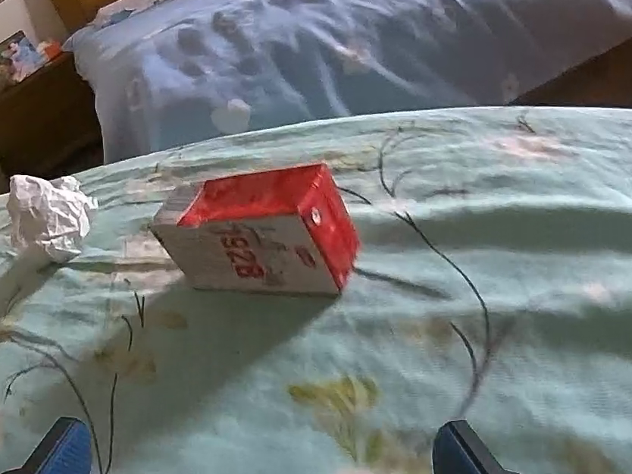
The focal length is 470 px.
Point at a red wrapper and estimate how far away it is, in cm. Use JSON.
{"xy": [271, 230], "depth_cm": 18.2}
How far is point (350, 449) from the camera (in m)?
0.148
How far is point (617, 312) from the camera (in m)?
0.131
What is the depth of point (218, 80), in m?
0.425
